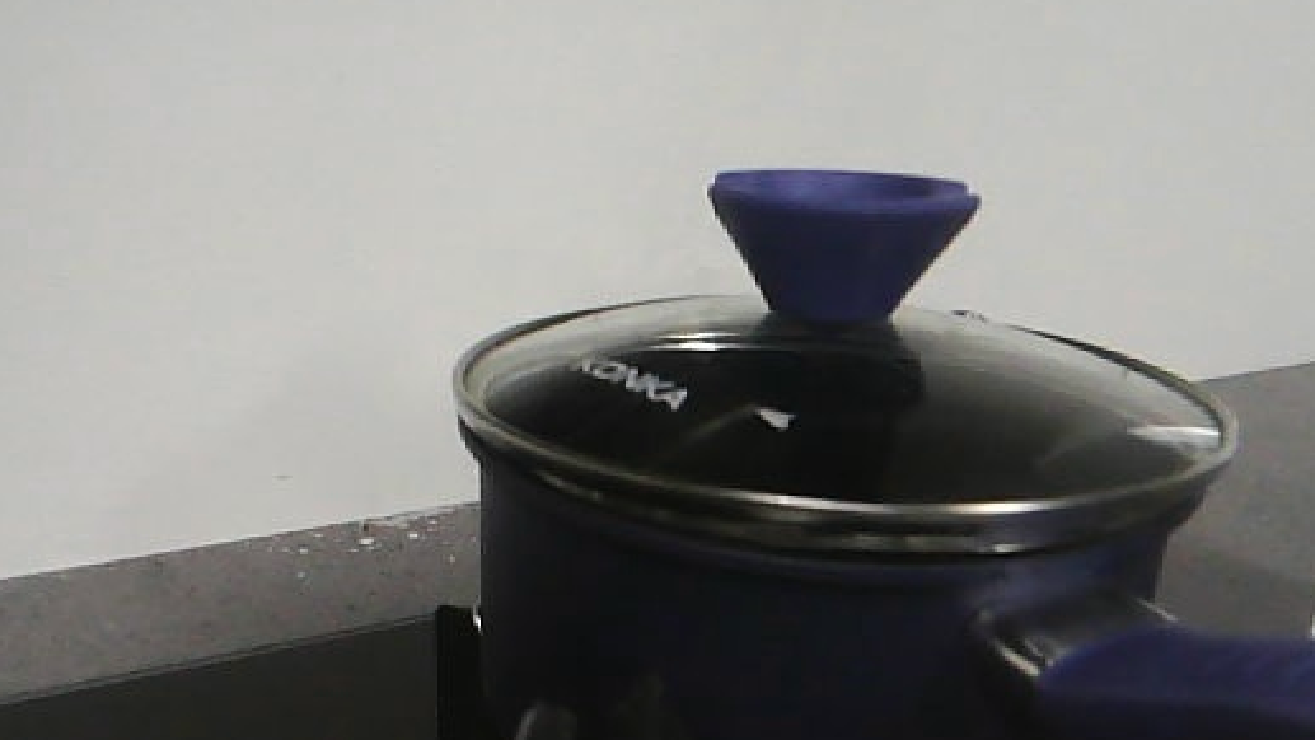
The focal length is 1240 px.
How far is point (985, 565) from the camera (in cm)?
22.0
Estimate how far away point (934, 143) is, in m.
0.597
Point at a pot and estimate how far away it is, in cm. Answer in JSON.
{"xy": [833, 512], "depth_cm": 21.7}
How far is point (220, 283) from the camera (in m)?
0.482
